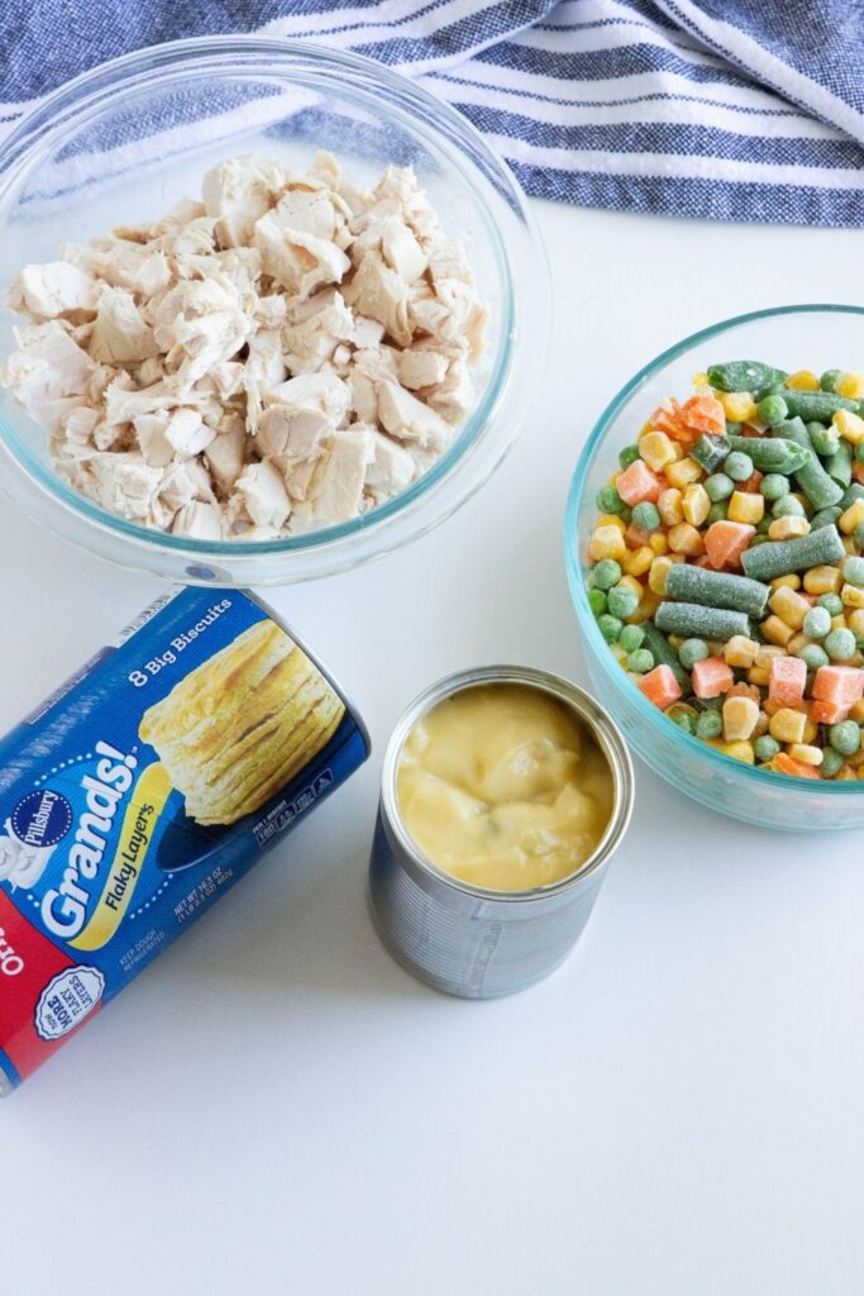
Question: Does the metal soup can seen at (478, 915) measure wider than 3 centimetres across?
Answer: Yes

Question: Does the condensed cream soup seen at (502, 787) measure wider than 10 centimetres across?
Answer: No

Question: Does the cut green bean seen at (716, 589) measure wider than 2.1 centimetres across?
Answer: No

